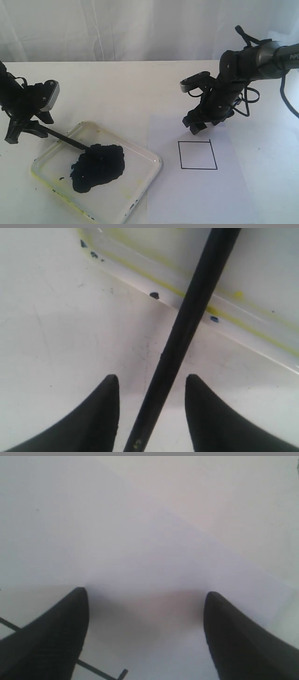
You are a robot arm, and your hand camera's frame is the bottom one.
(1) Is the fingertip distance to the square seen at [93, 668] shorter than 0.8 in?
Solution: no
